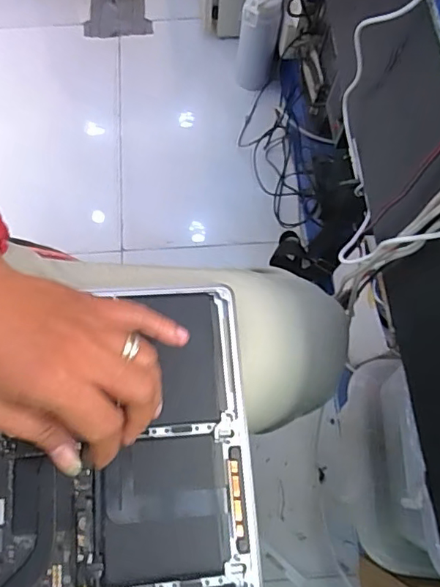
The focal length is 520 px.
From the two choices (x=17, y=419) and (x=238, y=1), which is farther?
(x=238, y=1)

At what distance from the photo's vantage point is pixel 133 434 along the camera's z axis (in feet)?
1.089

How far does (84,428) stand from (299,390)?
231 mm

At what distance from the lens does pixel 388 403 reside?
0.658 meters

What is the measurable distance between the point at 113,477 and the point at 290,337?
0.185 metres

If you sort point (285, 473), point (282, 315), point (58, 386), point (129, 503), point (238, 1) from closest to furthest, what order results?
point (58, 386) → point (129, 503) → point (282, 315) → point (285, 473) → point (238, 1)

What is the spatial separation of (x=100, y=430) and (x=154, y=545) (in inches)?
4.35

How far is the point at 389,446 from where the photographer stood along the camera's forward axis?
640 millimetres

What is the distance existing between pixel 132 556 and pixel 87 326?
159 mm

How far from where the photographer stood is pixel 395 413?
0.645 meters

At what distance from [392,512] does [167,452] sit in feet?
1.207

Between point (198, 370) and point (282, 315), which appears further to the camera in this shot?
point (282, 315)

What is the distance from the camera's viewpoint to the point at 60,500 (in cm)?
35.6

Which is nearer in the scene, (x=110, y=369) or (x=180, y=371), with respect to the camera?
(x=110, y=369)

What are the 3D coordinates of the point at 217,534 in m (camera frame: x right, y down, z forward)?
(-0.003, 0.159, 0.366)

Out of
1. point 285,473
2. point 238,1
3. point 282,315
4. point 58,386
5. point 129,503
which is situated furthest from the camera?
point 238,1

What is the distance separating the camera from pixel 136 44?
1.287 meters

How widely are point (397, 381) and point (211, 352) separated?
0.336m

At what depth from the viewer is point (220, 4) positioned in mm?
1163

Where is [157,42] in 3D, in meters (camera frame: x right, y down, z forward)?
(-0.171, -0.672, 1.318)

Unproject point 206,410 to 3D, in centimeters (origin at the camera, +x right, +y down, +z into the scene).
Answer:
(-1.1, 8.2, 38.5)

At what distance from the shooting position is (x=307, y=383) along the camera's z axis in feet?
1.553

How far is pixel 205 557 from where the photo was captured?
362mm
